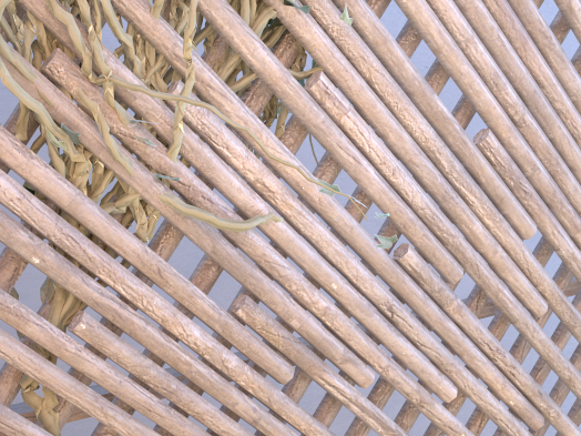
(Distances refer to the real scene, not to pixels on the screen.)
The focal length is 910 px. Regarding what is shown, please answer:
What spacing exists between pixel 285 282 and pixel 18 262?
38cm

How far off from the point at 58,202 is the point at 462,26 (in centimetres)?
70

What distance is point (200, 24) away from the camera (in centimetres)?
140

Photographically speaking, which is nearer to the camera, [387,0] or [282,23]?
[282,23]

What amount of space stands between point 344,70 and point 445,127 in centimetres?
21

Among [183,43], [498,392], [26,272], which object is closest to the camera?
[183,43]

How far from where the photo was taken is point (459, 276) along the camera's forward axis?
1.56 meters

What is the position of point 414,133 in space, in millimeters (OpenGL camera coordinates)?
(191, 120, -1506)

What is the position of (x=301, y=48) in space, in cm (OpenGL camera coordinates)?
(2, 23, -145)

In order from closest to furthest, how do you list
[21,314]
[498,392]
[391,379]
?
[21,314] < [391,379] < [498,392]

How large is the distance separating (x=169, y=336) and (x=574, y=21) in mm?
893

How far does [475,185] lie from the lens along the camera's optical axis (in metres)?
1.57

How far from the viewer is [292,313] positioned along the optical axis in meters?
1.39

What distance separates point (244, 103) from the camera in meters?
1.35

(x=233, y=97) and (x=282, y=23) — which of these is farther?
(x=282, y=23)

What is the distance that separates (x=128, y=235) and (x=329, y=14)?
43cm

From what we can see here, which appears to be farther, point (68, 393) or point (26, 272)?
point (26, 272)

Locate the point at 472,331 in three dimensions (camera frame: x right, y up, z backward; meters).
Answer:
(0.31, -0.19, -1.59)

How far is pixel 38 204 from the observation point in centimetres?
119

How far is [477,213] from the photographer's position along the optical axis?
159cm

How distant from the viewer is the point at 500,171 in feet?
5.28

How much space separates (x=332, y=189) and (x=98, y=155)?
30cm

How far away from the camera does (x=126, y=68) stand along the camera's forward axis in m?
1.26
